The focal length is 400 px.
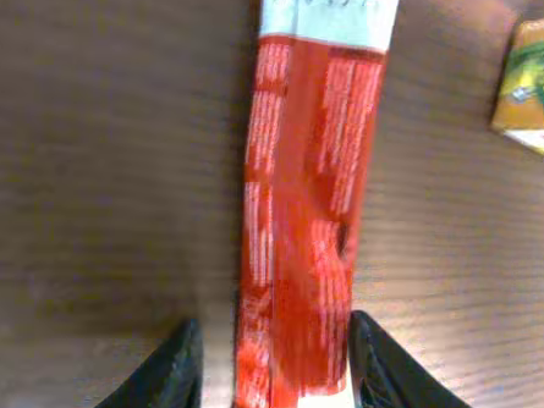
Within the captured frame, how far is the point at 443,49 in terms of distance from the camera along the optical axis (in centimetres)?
12.7

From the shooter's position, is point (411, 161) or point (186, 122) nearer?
point (186, 122)

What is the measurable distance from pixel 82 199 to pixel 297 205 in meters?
0.047

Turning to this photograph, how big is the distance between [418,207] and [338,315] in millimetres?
53

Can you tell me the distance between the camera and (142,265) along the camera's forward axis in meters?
0.090

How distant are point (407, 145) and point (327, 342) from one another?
0.216 ft

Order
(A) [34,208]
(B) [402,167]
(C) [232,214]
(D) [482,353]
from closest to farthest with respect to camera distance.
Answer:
(A) [34,208], (C) [232,214], (B) [402,167], (D) [482,353]

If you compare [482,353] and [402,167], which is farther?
[482,353]

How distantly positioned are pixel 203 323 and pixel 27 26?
0.245ft

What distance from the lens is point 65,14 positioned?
0.254 ft

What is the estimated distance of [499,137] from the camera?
146mm

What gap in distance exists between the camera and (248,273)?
9.6cm

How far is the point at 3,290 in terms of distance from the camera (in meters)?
0.078

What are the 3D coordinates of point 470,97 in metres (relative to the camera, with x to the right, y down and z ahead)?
(0.067, -0.036, 0.135)

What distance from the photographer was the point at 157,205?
9.0 cm

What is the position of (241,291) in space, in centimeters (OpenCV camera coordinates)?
(-0.8, 2.2, 9.9)

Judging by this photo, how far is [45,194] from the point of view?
0.079m

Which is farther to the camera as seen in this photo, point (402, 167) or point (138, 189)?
point (402, 167)

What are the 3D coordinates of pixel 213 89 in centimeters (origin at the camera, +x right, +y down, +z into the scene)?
(-1.4, -2.7, 9.3)

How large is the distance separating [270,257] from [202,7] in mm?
60

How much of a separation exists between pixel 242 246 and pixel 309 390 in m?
0.039

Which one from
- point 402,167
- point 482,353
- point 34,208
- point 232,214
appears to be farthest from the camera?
point 482,353

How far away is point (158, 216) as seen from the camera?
0.091 m
